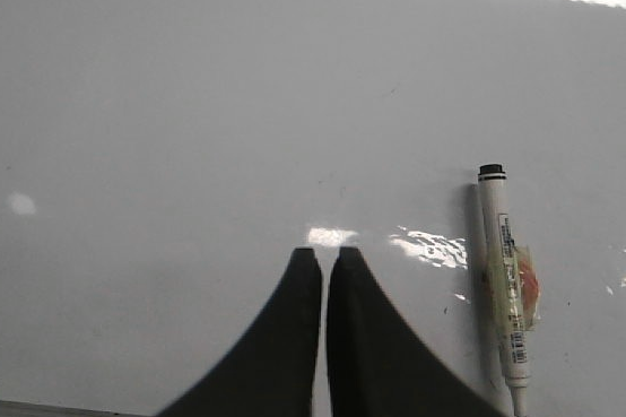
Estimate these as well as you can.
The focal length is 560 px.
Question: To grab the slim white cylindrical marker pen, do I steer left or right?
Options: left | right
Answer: right

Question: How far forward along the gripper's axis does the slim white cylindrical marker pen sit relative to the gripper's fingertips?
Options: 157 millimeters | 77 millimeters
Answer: 157 millimeters

